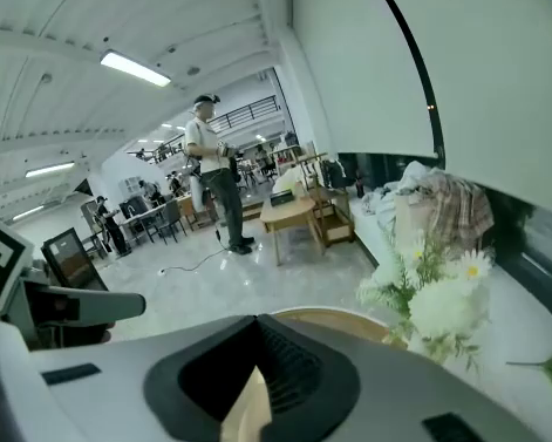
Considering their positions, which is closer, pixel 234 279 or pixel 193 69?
pixel 234 279

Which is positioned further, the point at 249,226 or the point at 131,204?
the point at 131,204

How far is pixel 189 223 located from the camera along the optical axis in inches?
145.71

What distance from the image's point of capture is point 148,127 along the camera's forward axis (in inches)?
124.91

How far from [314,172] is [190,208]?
9.765 ft

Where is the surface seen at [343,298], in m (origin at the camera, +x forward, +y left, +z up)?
(1.057, -0.446, -0.494)

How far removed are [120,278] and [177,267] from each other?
1470 mm

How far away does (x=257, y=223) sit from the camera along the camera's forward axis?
2921 mm

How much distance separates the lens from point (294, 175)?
10.500ft

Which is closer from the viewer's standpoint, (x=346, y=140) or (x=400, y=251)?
(x=400, y=251)

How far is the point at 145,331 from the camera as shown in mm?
1159

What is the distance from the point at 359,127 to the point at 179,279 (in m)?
2.387

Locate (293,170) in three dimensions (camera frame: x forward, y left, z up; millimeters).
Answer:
(3247, -333, 939)

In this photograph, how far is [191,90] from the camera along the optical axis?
2.860 m

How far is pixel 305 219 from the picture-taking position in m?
1.461

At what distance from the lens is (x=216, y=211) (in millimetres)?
3867

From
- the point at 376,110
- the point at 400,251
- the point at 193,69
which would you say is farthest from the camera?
the point at 193,69

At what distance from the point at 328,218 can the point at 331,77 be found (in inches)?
59.19

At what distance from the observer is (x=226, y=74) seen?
277.2 centimetres

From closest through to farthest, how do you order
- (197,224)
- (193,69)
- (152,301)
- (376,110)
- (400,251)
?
1. (400,251)
2. (376,110)
3. (152,301)
4. (193,69)
5. (197,224)

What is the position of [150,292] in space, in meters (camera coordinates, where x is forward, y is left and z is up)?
(1.740, 1.513, -0.868)

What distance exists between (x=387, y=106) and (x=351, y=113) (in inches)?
23.03

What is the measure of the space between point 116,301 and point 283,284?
1.336m
